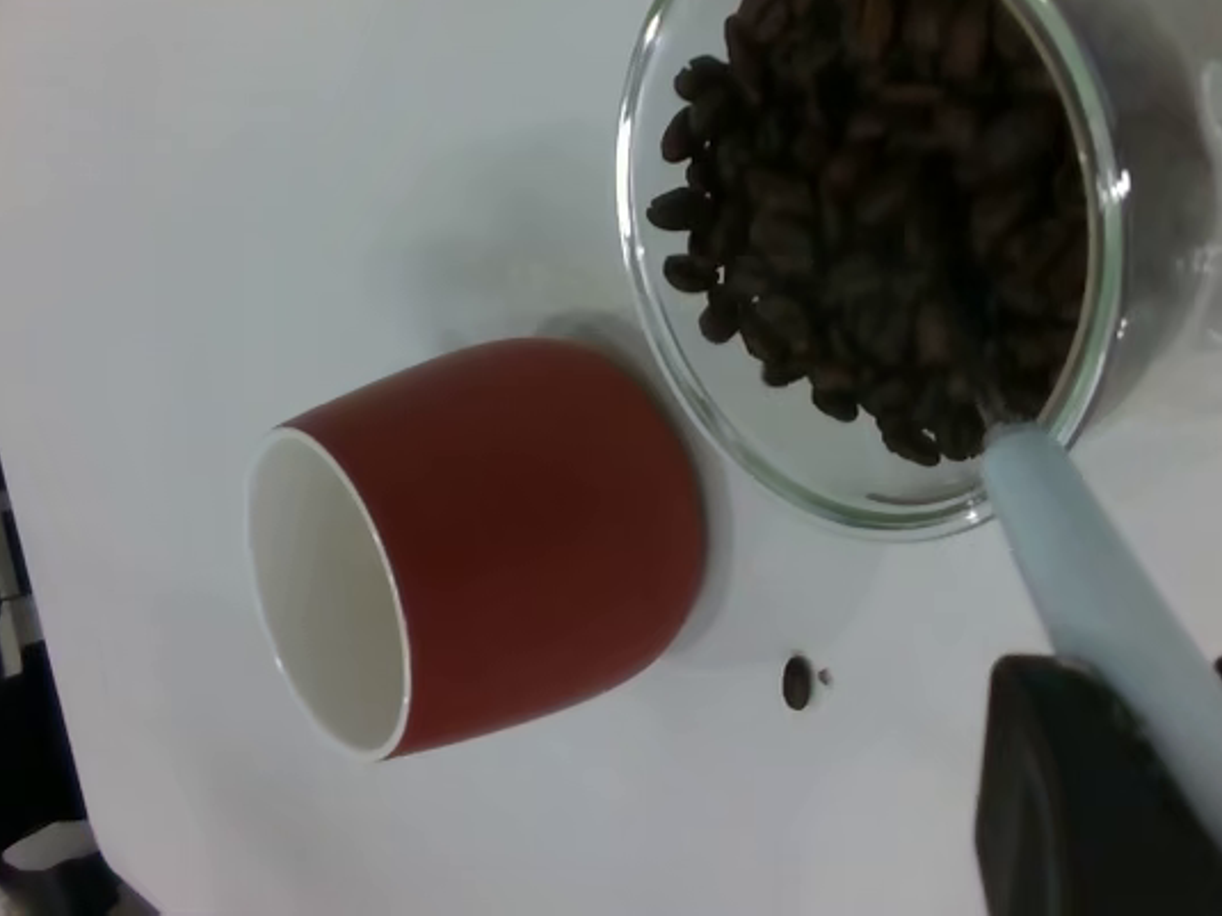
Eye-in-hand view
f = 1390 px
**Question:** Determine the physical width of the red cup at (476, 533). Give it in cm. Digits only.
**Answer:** 11.3

